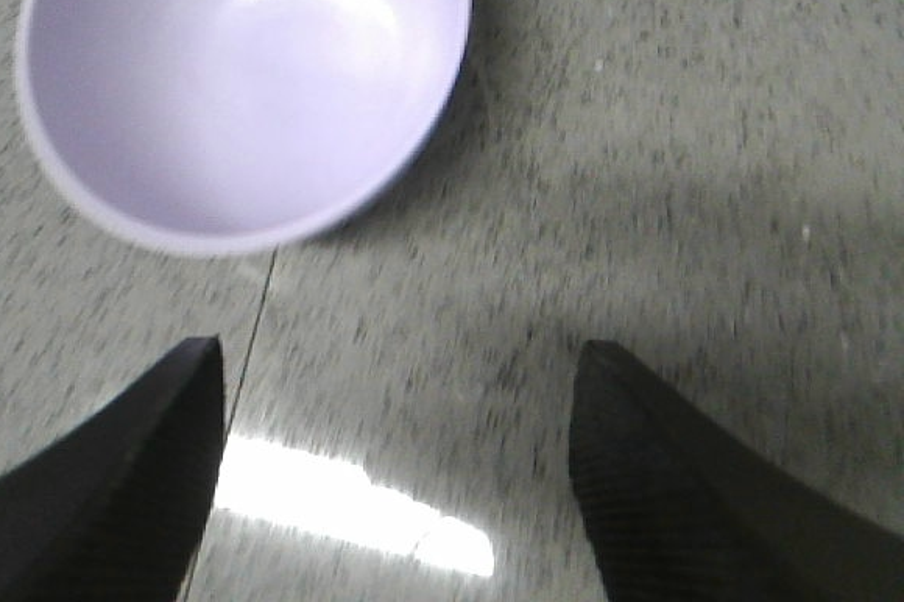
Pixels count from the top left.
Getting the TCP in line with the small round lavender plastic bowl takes 5.5 cm left and 3.1 cm up.
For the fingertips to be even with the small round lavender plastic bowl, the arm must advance 17.8 cm.
